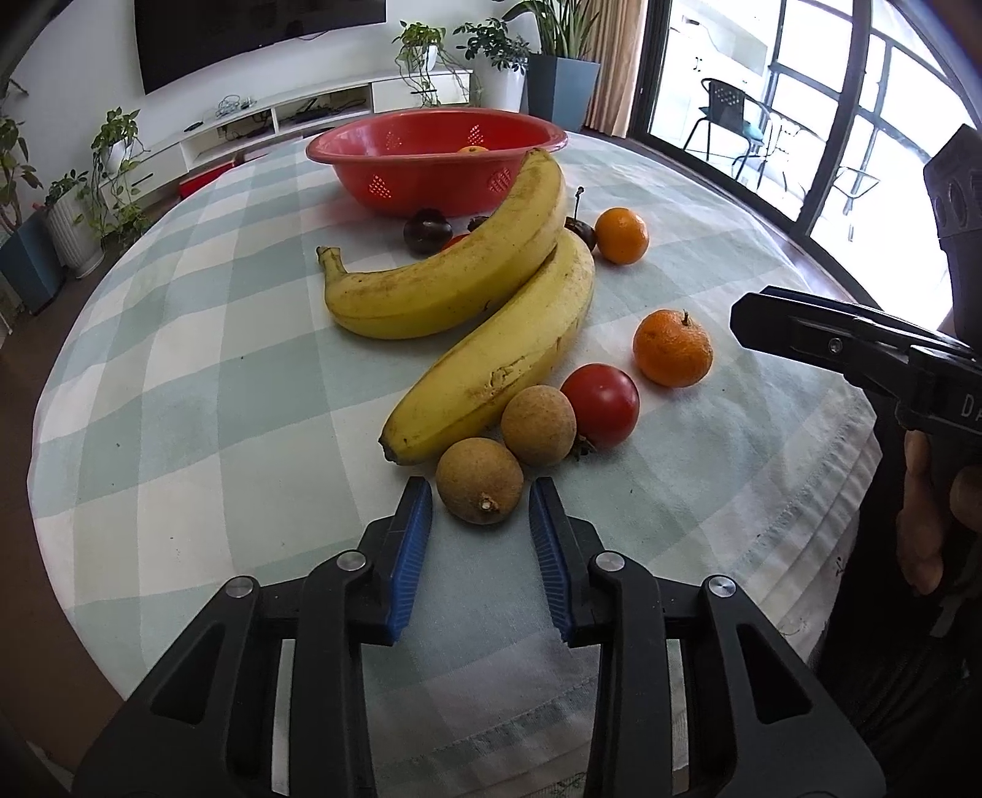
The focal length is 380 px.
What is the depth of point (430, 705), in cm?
8.1
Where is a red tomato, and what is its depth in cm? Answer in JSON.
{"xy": [602, 406], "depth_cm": 12.7}
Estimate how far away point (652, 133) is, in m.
2.042
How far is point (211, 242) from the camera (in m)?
0.233
